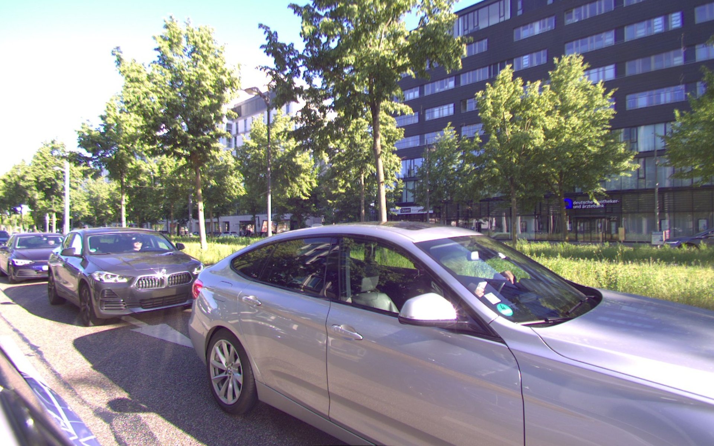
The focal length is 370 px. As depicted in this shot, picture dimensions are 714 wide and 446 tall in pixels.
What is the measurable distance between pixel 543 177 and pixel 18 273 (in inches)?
1107

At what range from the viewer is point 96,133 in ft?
73.4

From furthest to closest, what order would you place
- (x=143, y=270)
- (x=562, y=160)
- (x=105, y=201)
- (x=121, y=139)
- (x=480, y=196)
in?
(x=105, y=201) → (x=121, y=139) → (x=480, y=196) → (x=562, y=160) → (x=143, y=270)

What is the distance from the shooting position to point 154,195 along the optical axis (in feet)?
150

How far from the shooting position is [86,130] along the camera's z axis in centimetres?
2188

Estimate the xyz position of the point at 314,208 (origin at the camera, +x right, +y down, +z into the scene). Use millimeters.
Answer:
(-4602, -1604, 46739)

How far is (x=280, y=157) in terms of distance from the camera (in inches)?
1240

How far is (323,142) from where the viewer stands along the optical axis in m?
11.6

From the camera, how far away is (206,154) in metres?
16.2

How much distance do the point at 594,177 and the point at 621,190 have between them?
12307 mm

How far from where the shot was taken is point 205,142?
50.5ft

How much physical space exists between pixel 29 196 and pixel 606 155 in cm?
5637

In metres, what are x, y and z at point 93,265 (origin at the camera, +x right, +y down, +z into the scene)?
(-3.99, 0.66, 5.75)

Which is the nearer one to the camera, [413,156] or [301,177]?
[301,177]

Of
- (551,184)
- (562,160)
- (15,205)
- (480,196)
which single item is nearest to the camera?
(562,160)

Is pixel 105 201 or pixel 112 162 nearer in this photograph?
pixel 112 162

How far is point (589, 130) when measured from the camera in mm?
24258

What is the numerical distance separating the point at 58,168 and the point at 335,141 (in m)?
36.6

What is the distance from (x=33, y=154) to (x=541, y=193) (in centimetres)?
5328

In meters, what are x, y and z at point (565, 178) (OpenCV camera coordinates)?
(14.89, -2.92, 25.84)

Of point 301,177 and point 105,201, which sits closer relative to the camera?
point 301,177

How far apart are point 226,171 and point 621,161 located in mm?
33775

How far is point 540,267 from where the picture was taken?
2.85 metres
